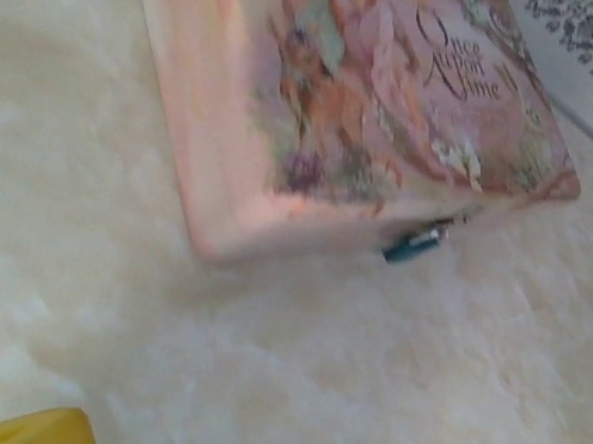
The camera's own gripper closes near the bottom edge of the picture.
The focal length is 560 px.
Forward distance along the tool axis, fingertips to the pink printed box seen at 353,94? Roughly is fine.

Approximately 19 cm.

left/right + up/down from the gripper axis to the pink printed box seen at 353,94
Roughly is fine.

1 cm left, then 2 cm up.

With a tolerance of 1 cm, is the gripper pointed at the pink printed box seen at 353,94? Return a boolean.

False

